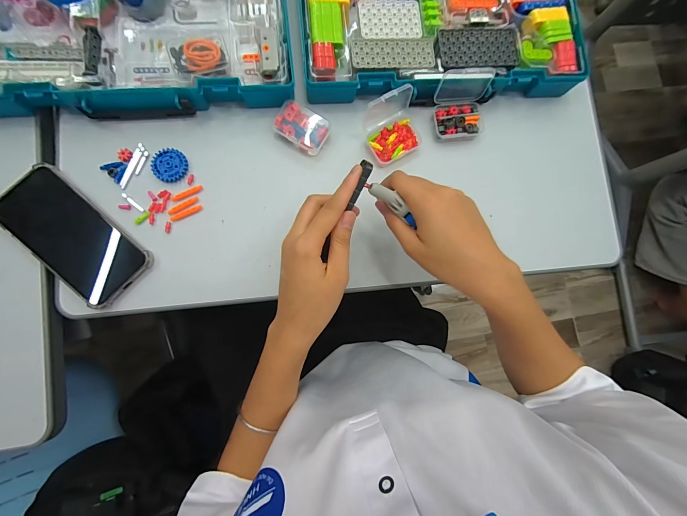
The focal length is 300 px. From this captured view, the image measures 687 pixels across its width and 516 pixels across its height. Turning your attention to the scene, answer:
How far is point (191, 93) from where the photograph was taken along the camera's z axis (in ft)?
1.153

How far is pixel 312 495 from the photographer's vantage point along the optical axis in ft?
0.701

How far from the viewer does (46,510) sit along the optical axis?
1.681ft

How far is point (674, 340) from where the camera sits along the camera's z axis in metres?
1.225

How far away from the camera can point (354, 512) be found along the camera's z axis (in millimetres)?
197

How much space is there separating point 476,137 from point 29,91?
51.7cm

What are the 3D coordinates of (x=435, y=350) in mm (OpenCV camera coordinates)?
(164, 165, 541)

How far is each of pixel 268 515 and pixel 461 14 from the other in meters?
0.552

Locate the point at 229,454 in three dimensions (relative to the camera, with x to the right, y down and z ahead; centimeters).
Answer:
(-12.7, 21.8, 33.7)

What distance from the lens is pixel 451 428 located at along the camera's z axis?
227 mm

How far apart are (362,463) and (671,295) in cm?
134.3

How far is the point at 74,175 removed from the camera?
350mm

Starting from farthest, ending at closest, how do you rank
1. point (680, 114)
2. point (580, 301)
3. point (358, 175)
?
point (680, 114), point (580, 301), point (358, 175)

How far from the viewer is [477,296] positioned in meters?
0.273

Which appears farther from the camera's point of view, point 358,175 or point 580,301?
point 580,301

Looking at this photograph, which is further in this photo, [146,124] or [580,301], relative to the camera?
[580,301]

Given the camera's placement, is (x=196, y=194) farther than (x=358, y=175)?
Yes

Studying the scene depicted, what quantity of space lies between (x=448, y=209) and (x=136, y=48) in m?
0.425

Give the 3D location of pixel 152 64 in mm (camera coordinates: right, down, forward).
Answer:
(-242, -245, 386)

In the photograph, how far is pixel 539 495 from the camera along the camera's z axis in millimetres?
174

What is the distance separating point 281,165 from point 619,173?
3.573ft

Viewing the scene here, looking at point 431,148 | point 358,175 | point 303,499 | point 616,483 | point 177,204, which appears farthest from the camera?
point 431,148

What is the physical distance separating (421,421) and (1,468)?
82.4cm
